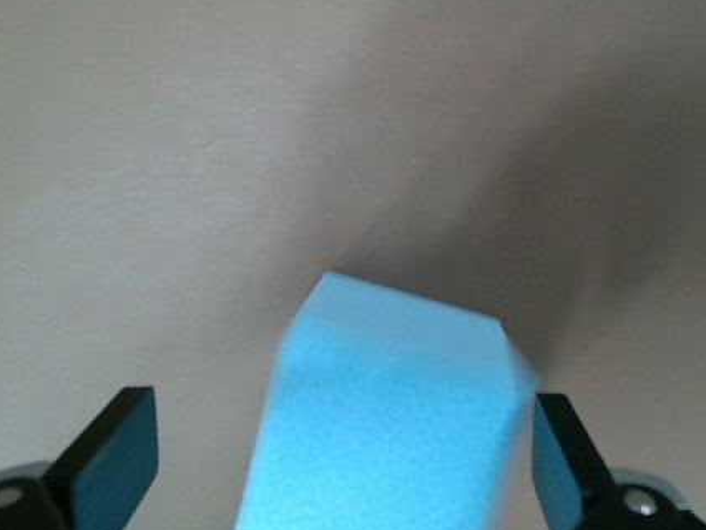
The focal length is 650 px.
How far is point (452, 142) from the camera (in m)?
0.209
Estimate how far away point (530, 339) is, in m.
0.215
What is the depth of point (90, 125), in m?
0.213
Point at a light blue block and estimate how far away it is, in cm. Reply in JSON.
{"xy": [401, 396], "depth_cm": 15.1}
